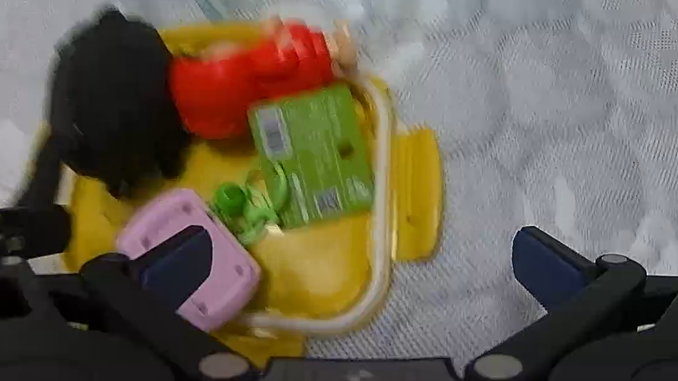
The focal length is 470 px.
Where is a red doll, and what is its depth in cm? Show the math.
Position in the image: (248, 80)
Endpoints: (176, 106), (332, 57)
Span in pixels = √((332 − 176)² + (106 − 57)²) = 164 px
Actual span ≈ 7.8 cm
Depth = focal length × actual span ÷ span in pixels = 470 × 7.8 ÷ 164 = 22.4 cm
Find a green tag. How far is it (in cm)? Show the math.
Position in the image: (315, 157)
Endpoints: (299, 96), (330, 218)
Span in pixels = √((330 − 299)² + (218 − 96)²) = 126 px
Actual span ≈ 6.0 cm
Depth = focal length × actual span ÷ span in pixels = 470 × 6.0 ÷ 126 = 22.4 cm
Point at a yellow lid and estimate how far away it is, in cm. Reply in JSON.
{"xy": [322, 274], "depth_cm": 21.1}
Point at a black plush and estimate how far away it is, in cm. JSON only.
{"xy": [115, 99], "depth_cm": 18.8}
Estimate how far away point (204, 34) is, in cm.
25.5
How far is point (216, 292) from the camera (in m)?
0.19
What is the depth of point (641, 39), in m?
0.26
